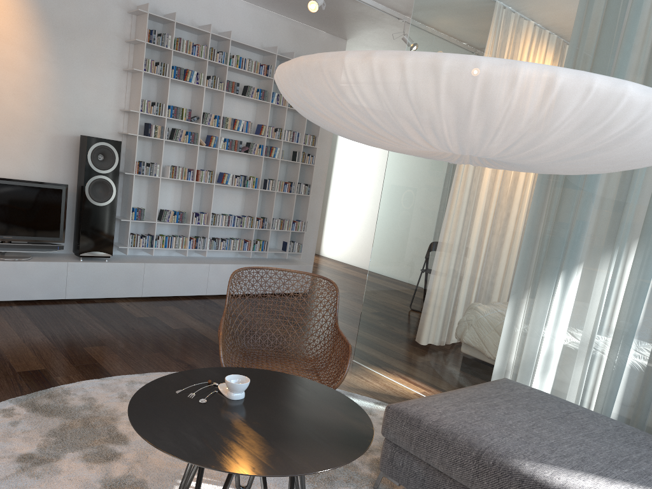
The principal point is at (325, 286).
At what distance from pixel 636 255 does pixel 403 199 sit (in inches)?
59.9

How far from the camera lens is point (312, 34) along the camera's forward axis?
5886 millimetres

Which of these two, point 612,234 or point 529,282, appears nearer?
point 612,234

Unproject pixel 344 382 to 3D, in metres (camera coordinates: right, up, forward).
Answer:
(0.12, -0.64, 3.72)

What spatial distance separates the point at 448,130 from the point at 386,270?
2386 mm

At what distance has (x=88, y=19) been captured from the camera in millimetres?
4483

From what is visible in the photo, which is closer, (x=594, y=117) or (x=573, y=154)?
(x=594, y=117)

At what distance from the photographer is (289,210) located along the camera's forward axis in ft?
19.9

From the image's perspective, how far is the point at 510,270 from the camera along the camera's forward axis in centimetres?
323

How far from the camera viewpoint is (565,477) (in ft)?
6.33

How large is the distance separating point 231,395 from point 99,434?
3.02ft

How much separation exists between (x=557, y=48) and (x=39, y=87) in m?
3.74

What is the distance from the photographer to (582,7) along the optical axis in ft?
9.52

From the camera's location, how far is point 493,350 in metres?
3.32

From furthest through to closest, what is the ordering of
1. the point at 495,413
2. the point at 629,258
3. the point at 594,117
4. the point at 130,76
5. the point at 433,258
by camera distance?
the point at 130,76
the point at 433,258
the point at 629,258
the point at 495,413
the point at 594,117

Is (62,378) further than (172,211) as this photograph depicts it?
No

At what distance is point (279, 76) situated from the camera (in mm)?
1842

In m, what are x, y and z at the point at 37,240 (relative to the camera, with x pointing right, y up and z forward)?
(-2.29, 0.36, 4.46)

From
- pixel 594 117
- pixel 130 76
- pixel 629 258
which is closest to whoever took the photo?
pixel 594 117

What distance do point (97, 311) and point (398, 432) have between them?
9.86 ft

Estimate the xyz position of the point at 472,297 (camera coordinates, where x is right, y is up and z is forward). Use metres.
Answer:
(0.89, -0.06, 3.42)

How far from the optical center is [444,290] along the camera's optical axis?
141 inches

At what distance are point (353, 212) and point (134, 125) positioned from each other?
457 cm
